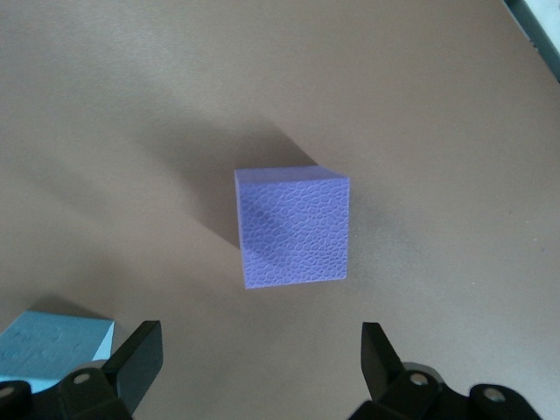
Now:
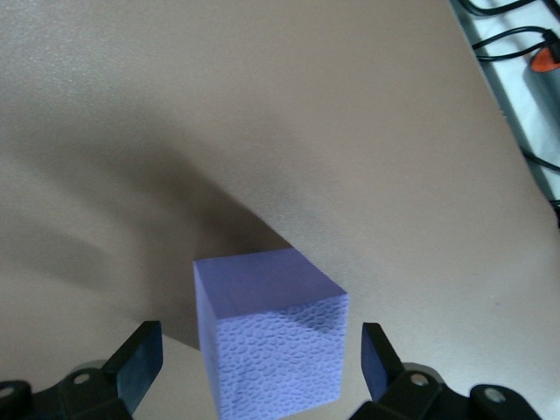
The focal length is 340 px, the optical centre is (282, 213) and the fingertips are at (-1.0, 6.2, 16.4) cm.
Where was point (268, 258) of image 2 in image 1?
[294, 168]
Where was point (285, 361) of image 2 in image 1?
[296, 231]
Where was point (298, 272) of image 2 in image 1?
[315, 171]
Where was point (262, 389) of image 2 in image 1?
[276, 253]
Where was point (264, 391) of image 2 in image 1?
[278, 255]
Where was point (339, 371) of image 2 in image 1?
[344, 251]
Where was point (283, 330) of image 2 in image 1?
[292, 202]
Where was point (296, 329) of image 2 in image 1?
[304, 203]
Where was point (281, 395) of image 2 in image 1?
[293, 262]
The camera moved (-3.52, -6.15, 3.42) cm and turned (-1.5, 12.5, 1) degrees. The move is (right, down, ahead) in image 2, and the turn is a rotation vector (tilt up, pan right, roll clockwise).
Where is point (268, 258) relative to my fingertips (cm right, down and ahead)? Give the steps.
Match in image 1: (294, 168)
Lens distortion: small
Corrected for the turn = (294, 168) rotated by (1.5, -12.5, -1) degrees = (218, 159)
Disparity in y = 159 − 258 = -99 px
Pixels from centre = 159 − 213 = -54 px
Depth = (focal length × move down − pixels from centre × move ahead) ÷ disparity = (340 × (-6.15) − (-54) × 3.42) ÷ (-99) = (-2091 − (-184.68)) ÷ (-99) = -1906.32 ÷ (-99) = 19.3 cm
Right of the camera = (x − centre x) × depth ÷ focal length = (268 − 282) × 19.3 ÷ 340 = -0.8 cm
Down from the camera = (y − centre y) × depth ÷ focal length = (258 − 213) × 19.3 ÷ 340 = 2.6 cm
From the fingertips = (right, down, depth) − fingertips = (-0.8, 2.6, 19.3) − (-1.0, 6.2, 16.4) = (0.2, -3.6, 2.9) cm
Would the fingertips close on that exact spot? no
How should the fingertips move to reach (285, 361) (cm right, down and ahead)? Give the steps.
Match in image 1: (296, 231)
Lens distortion: small
Corrected for the turn = (296, 231) rotated by (1.5, -12.5, -1) degrees = (221, 223)
Disparity in y = 223 − 361 = -138 px
Pixels from centre = 223 − 213 = 10 px
Depth = (focal length × move down − pixels from centre × move ahead) ÷ disparity = (340 × (-6.15) − 10 × 3.42) ÷ (-138) = (-2091 − 34.2) ÷ (-138) = -2125.2 ÷ (-138) = 15.4 cm
Right of the camera = (x − centre x) × depth ÷ focal length = (285 − 282) × 15.4 ÷ 340 = 0.1 cm
Down from the camera = (y − centre y) × depth ÷ focal length = (361 − 213) × 15.4 ÷ 340 = 6.7 cm
From the fingertips = (right, down, depth) − fingertips = (0.1, 6.7, 15.4) − (-1.0, 6.2, 16.4) = (1.1, 0.5, -1.0) cm
Would the fingertips close on that exact spot? yes
